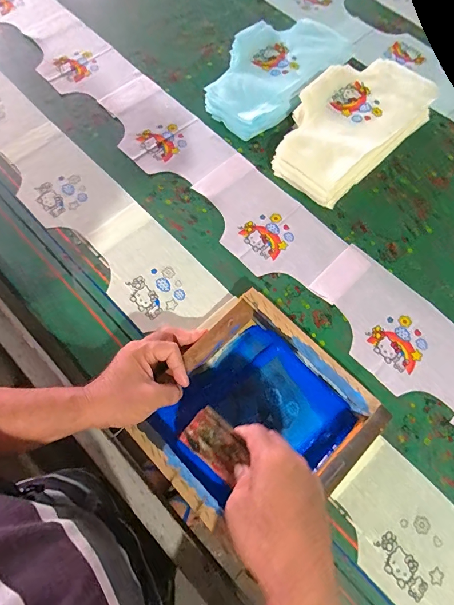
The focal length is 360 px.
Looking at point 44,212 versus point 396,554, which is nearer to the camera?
point 396,554

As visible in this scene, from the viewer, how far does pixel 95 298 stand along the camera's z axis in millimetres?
542

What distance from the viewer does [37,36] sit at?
72.5 centimetres

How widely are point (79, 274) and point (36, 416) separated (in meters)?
0.244

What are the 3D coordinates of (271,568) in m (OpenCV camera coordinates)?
(0.033, 0.197, 0.265)

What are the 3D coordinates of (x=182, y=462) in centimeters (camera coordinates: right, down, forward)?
(-5.3, 19.2, 42.6)

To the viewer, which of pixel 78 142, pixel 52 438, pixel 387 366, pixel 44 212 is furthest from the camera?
pixel 78 142

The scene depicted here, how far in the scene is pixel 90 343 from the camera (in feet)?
1.702

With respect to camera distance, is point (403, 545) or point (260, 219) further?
point (260, 219)

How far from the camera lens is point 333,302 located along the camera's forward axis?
0.546m

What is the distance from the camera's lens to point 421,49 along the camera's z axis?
0.750 metres

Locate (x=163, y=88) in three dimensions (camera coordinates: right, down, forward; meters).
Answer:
(-0.124, -0.419, 0.698)

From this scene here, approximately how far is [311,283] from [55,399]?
1.265 feet

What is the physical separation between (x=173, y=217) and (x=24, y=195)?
253 mm

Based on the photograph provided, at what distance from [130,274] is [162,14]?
601 millimetres

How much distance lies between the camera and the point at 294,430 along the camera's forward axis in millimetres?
479

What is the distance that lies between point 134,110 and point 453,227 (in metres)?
0.611

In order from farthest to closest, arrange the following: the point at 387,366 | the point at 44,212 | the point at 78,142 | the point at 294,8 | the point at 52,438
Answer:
the point at 294,8, the point at 78,142, the point at 44,212, the point at 387,366, the point at 52,438

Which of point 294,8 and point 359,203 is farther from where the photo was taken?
point 294,8

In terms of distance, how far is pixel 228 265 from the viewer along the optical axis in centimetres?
57.0

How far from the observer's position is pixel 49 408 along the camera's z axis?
15.02 inches

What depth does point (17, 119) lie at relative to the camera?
647 millimetres

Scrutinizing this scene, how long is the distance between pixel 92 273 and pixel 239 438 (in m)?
0.342
